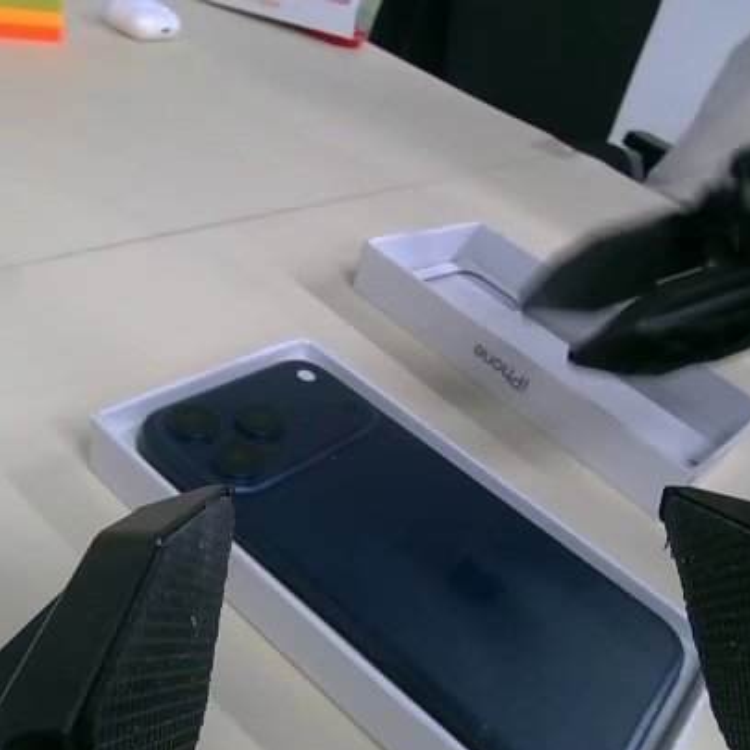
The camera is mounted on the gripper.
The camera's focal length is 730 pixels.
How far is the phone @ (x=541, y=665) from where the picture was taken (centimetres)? I'd estimate 18.2 cm.
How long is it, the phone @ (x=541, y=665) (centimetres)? around 15.1 cm
